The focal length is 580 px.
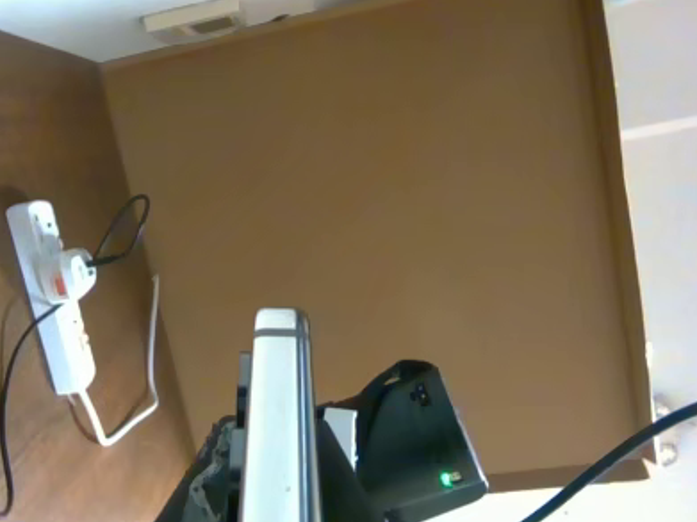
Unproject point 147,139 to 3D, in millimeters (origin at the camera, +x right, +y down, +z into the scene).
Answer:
(-335, -202, 926)

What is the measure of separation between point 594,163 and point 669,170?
5.909ft

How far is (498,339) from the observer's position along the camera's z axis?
39.50 inches

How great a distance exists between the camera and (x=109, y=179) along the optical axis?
2.796ft

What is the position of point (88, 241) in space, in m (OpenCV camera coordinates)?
(-0.342, -0.026, 0.727)

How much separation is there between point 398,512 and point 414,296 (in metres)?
0.708

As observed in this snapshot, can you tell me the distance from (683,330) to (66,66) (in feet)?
8.759

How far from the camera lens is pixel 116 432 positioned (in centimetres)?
71.2

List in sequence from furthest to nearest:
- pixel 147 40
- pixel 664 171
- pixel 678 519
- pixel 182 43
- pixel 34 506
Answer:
pixel 678 519, pixel 664 171, pixel 182 43, pixel 147 40, pixel 34 506

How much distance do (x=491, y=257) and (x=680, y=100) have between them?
168.0 cm

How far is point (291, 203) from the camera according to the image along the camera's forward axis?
95.2 cm

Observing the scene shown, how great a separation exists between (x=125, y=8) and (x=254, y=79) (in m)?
0.303

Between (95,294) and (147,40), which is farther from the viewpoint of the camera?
(147,40)

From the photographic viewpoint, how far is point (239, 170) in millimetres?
939

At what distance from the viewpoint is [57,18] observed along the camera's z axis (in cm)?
60.3

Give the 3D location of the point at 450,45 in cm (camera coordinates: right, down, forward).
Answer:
(15.6, -33.8, 91.6)

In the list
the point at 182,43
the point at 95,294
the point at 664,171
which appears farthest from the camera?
the point at 664,171

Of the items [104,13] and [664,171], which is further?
[664,171]

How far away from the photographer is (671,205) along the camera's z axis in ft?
8.284

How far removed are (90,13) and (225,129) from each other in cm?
32.8

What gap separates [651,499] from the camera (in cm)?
295.0

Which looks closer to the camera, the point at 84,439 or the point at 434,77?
the point at 84,439

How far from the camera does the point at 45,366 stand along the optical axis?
0.567 meters
